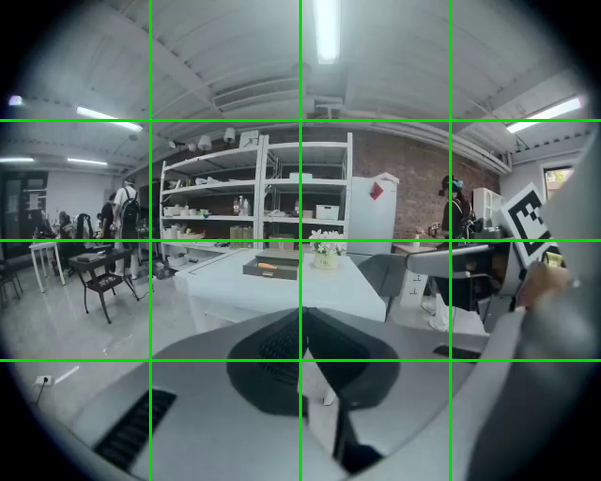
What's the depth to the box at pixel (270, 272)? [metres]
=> That's 0.55 metres.
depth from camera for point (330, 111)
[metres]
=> Approximately 1.52 metres.
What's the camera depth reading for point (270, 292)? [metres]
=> Somewhere near 0.44 metres.
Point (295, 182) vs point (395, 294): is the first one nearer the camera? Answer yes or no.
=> no
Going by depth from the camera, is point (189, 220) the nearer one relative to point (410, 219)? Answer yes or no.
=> no
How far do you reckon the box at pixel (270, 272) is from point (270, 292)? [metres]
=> Best guess: 0.12 metres.
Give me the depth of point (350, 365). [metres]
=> It's 0.06 metres away.
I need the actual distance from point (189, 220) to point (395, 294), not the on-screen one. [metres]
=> Straight line: 3.52 metres.
